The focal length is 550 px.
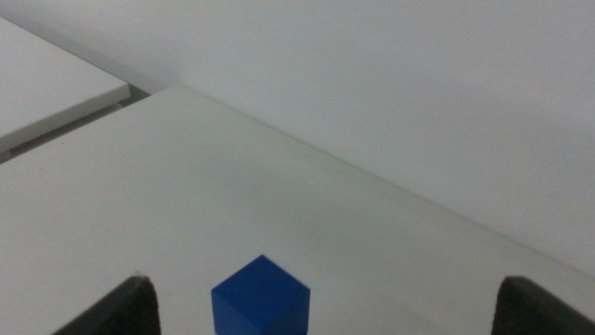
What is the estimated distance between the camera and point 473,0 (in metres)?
0.528

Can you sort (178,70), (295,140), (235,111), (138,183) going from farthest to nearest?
(178,70), (235,111), (295,140), (138,183)

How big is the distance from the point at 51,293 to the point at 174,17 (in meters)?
0.466

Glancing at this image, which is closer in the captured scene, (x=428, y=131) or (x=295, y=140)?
(x=428, y=131)

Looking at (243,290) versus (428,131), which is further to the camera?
(428,131)

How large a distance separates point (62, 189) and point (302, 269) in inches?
12.35

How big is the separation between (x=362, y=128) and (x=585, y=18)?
290mm

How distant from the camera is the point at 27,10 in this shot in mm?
1121

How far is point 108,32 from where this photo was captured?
3.205 ft

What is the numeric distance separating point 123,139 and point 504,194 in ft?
1.620

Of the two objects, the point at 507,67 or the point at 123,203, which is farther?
the point at 123,203

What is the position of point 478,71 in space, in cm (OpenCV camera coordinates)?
(18.3, -9.7, 55.6)

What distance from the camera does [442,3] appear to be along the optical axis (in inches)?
21.57

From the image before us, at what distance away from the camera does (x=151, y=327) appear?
0.361 feet

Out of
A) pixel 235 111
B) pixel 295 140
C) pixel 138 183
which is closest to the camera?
pixel 138 183

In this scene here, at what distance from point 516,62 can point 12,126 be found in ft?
2.135

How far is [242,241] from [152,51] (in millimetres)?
450

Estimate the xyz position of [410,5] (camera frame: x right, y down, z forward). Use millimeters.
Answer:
(118, -168, 572)

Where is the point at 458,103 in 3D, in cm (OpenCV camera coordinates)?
(17.3, -6.9, 58.8)

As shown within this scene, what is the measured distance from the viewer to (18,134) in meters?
0.769

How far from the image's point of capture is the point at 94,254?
58.8 cm

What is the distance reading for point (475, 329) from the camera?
1.752ft

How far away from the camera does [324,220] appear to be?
2.112 ft
